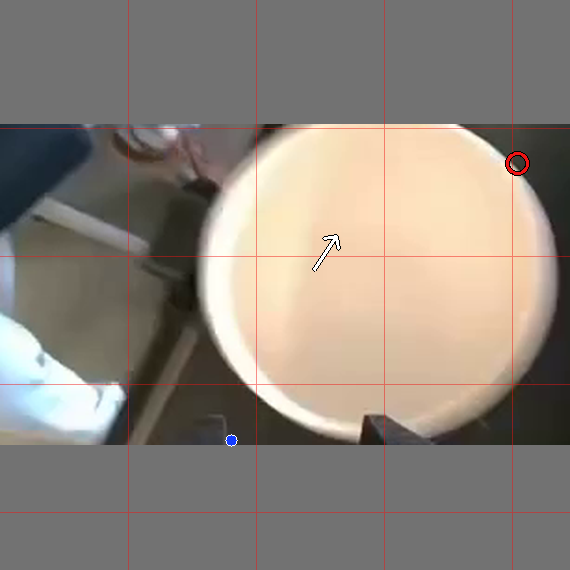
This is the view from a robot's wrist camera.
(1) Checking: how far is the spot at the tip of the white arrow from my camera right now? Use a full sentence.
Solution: The distance from the camera to the spot at the tip of the white arrow is 330 millimeters.
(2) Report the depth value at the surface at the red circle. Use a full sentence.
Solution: The range from the camera to the surface at the red circle is 345 millimeters.
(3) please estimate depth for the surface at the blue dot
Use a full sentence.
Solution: From the viewpoint of this photo, the surface at the blue dot is 324 millimeters away.
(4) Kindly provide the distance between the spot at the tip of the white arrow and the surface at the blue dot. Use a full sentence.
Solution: Going straight from the spot at the tip of the white arrow to the surface at the blue dot covers 123 millimeters.
